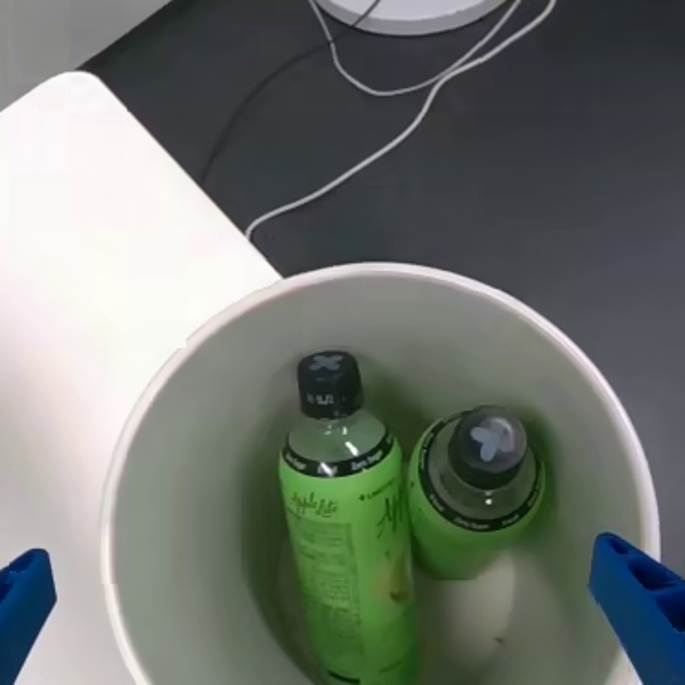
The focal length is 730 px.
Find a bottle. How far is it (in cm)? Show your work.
Position in the image: (339, 534)
Endpoints: (290, 536), (407, 524)
Apparent span = sqrt((407 - 290)**2 + (536 - 524)**2) = 118 px
Actual span ~ 6.1 cm
Depth = focal length * actual span / apparent span = 730 * 6.1 / 118 = 37.7 cm
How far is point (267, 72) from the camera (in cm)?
164.8
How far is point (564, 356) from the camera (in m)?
0.286
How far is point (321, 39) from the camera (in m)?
1.666
